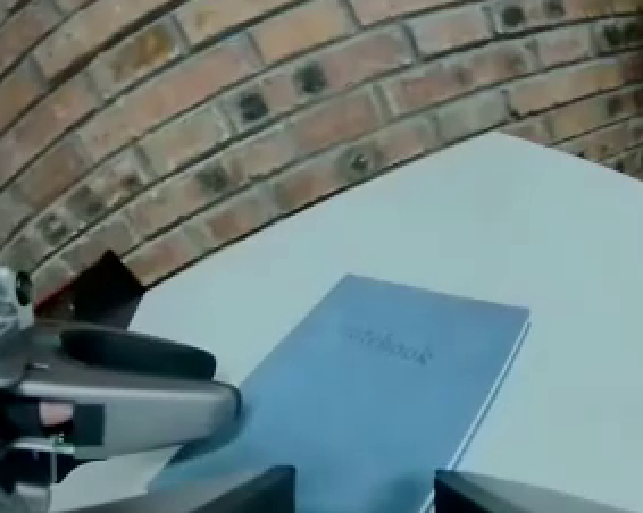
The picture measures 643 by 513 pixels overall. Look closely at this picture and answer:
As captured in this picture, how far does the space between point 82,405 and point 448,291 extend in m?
0.211

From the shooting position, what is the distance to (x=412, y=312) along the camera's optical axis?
8.27 inches

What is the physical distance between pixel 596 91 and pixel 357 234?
48.4 cm

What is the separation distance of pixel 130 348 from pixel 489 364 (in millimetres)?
207

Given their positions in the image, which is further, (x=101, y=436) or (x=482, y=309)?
(x=482, y=309)

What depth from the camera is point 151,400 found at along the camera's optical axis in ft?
0.431

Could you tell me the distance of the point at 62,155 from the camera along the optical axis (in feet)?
1.311

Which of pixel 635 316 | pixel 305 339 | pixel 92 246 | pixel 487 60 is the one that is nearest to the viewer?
pixel 635 316

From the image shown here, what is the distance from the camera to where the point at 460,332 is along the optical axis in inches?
7.06

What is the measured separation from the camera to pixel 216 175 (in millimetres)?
444

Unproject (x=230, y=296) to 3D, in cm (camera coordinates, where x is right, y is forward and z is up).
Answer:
(-9.5, 35.4, -4.0)

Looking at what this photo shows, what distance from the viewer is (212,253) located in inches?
19.27

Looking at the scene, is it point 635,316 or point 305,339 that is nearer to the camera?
point 635,316

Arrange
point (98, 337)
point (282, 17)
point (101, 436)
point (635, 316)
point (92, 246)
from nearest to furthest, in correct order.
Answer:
point (101, 436) < point (635, 316) < point (98, 337) < point (282, 17) < point (92, 246)

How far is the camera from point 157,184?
1.431 ft

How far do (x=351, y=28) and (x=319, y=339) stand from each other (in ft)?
1.216

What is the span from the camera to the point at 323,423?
0.169 meters

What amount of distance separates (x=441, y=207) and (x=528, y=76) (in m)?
0.299

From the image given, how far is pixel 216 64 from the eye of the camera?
0.388 meters

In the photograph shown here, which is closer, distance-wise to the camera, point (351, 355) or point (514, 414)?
point (514, 414)

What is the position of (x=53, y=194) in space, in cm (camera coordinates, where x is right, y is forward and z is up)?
(-36.3, 41.6, 9.4)

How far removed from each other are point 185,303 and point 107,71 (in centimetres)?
29.6

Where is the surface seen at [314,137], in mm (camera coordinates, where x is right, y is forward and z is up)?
(-10, 439, 153)
